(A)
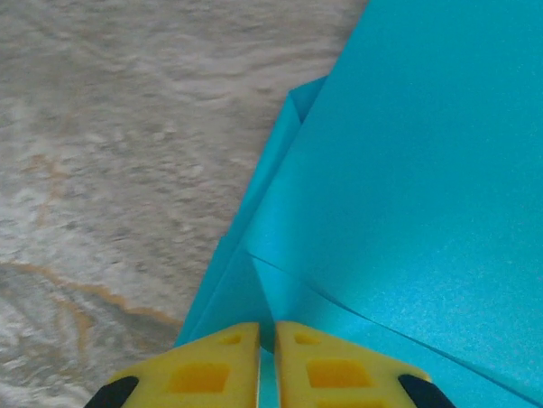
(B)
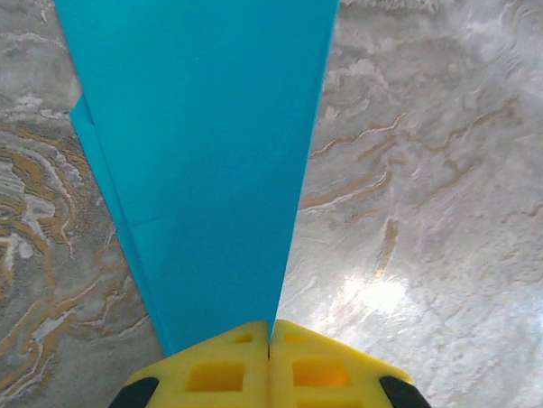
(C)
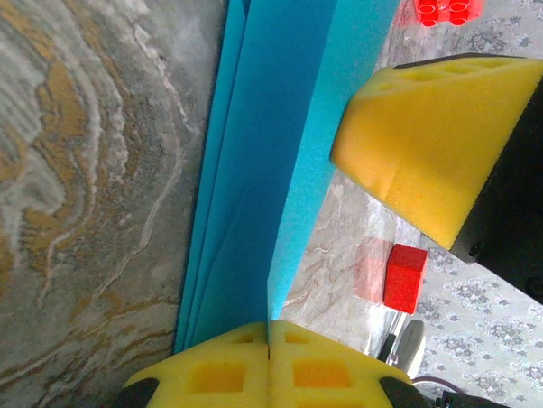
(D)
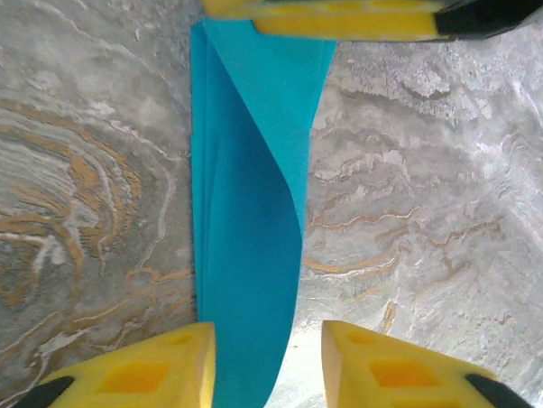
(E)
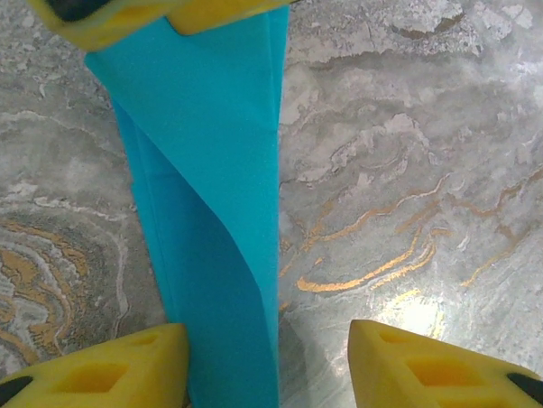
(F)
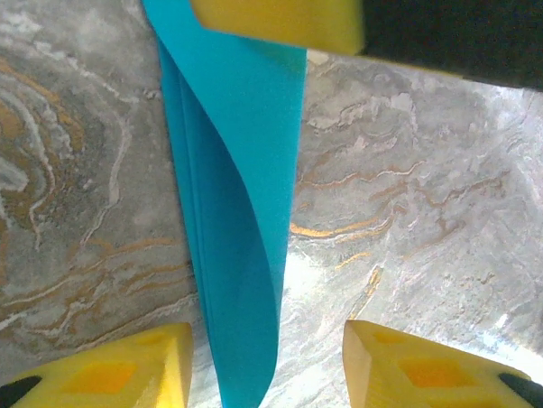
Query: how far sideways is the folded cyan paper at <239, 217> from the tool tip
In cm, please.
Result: Roughly 0.8 cm left.
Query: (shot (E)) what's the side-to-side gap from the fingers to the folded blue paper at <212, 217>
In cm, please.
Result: About 1.5 cm left.
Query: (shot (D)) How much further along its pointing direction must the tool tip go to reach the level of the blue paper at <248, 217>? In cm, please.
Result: Around 3.7 cm to go.
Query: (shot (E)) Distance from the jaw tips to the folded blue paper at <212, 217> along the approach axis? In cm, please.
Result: 2.0 cm ahead.
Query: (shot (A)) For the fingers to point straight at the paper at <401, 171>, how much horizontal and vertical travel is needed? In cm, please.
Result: It needs 3.0 cm right and 4.5 cm up.
